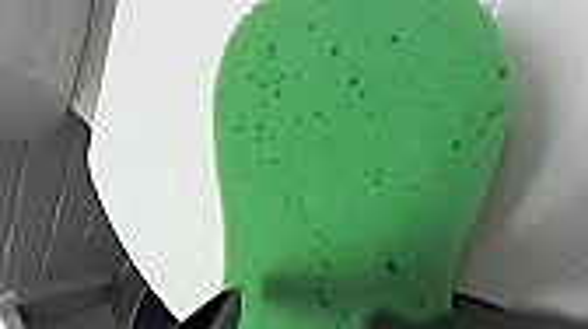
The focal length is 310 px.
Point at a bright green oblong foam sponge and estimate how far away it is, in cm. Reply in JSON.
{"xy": [358, 99], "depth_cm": 10.5}
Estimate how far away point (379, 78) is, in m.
0.101
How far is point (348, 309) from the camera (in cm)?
11.2
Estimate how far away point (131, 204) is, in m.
0.293
